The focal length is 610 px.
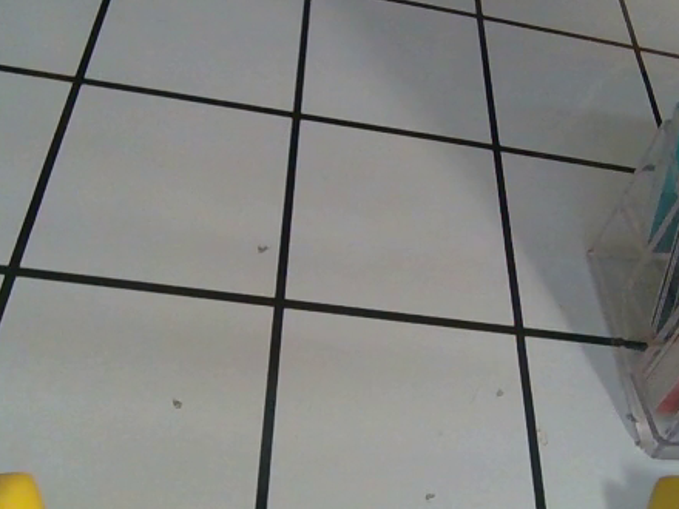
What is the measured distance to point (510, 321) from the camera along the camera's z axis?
0.253m

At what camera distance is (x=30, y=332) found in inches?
8.35

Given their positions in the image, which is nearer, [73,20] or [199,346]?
[199,346]

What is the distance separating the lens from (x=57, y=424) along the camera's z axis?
198 mm

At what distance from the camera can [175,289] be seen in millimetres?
232

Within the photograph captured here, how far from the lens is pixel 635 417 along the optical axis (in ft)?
0.786

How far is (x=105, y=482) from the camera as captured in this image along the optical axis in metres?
0.191

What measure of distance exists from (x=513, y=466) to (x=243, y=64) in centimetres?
21.9

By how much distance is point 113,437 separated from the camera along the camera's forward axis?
0.199 m

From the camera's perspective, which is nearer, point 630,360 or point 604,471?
point 604,471

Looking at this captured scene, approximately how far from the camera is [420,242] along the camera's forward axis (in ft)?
0.872

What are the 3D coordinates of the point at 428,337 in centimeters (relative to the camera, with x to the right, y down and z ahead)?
(3.5, 3.3, 24.2)

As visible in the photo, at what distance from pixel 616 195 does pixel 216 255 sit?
198 mm

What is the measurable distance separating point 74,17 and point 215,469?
0.227m

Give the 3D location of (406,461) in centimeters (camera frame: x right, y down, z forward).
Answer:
(2.4, 7.4, 21.4)

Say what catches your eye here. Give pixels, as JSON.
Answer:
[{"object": "clear plastic box", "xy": [647, 374]}]

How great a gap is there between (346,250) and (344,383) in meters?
0.058

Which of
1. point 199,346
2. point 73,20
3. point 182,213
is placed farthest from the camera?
point 73,20
